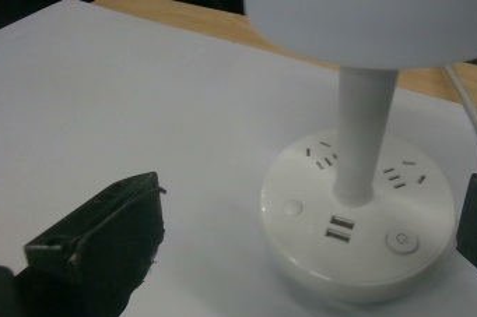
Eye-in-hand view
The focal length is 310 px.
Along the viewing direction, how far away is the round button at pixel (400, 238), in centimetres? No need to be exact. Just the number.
17
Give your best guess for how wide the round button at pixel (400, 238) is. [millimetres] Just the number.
16
